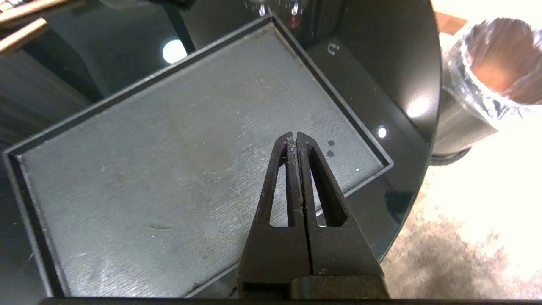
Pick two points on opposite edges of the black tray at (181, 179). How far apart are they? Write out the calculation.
Physical span ≈ 34.9 cm
Edges: (35, 256), (340, 97)
Span in pixels = √((340 − 35)² + (256 − 97)²) = 344 px
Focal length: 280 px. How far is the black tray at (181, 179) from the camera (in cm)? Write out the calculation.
Distance from the camera = focal length × physical span / span in pixels = 280 × 34.9 / 344 = 28.4 cm
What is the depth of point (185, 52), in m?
0.359
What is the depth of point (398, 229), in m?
0.283
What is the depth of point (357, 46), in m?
0.353
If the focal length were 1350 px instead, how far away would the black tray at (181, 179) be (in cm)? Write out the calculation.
Distance from the camera = focal length × physical span / span in pixels = 1350 × 34.9 / 344 = 137.0 cm
